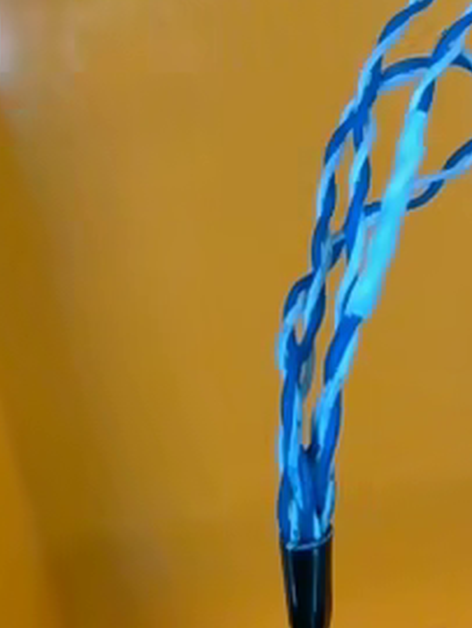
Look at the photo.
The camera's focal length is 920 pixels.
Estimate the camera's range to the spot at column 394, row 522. around 26.2 cm
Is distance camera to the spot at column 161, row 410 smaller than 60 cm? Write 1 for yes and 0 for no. 1
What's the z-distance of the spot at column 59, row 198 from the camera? around 24.3 cm
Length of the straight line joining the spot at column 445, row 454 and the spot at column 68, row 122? around 13.5 cm
